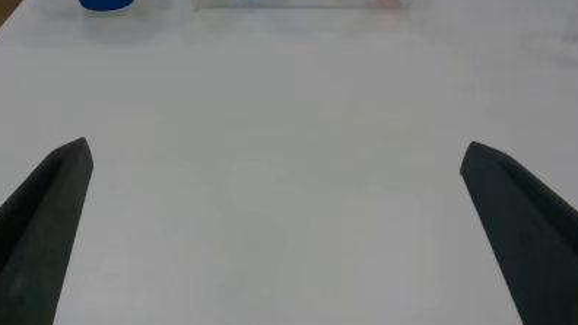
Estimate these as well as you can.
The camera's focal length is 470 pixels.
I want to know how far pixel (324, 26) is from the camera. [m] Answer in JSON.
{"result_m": 0.494}
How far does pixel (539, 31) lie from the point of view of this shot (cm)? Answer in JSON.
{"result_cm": 51.7}
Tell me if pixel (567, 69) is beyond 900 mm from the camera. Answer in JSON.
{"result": false}
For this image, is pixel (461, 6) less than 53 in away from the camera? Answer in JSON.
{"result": true}
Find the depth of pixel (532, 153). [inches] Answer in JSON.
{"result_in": 14.2}
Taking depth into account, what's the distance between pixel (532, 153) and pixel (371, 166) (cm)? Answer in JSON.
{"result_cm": 12.2}
